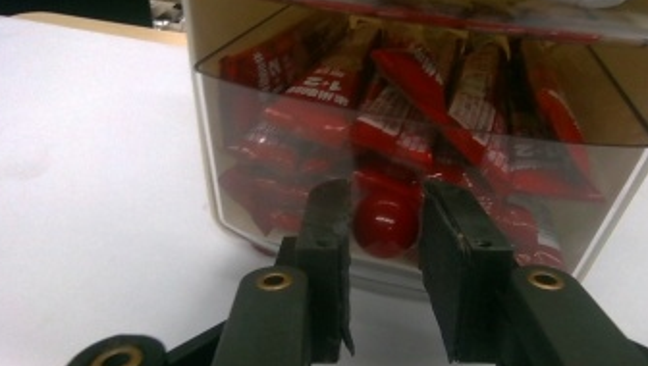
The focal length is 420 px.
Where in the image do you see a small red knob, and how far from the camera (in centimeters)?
[384, 230], 8.6 centimeters

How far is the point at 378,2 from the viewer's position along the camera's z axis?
9.2 cm

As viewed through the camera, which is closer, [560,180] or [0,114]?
[560,180]

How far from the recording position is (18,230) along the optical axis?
0.595ft

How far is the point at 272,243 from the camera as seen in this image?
5.85 inches

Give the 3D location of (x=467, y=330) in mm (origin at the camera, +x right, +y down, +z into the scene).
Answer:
(26, 27, 74)

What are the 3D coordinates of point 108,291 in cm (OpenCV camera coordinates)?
(-7.8, 4.0, 15.7)

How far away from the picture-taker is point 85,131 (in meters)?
0.25

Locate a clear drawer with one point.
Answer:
[606, 160]

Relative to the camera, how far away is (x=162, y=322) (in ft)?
0.48

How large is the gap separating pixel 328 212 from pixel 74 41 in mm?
361

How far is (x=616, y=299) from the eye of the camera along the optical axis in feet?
0.52

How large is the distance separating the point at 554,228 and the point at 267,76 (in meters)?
0.10

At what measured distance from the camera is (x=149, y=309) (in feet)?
0.50

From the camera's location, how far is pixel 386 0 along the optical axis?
3.63 inches

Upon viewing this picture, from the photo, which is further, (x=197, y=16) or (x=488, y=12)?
(x=197, y=16)

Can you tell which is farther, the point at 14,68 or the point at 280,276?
the point at 14,68

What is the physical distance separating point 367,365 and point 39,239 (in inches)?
5.58

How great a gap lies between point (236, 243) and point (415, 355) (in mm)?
85
